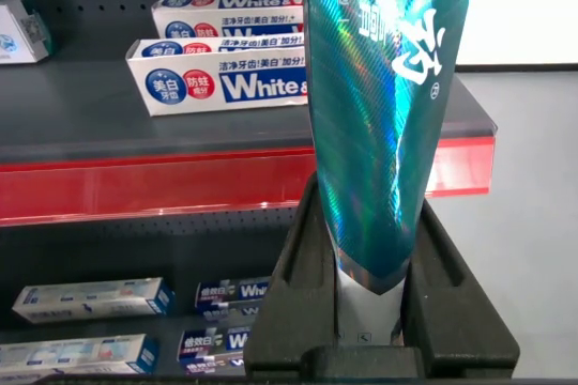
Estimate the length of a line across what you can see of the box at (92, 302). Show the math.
Actual size: about 5.9 cm
Opposite edges: (91, 283), (94, 318)
Apparent size = sqrt((94 - 91)^2 + (318 - 283)^2) = 35 px
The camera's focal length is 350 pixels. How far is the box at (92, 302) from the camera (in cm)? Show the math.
Distance from the camera = focal length * actual size / apparent size = 350 * 5.9 / 35 = 59.0 cm
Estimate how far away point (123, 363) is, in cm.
50.7
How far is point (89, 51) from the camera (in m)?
0.359
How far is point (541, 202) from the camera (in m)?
1.233
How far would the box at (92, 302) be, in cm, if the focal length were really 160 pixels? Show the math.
Distance from the camera = focal length * actual size / apparent size = 160 * 5.9 / 35 = 27.0 cm
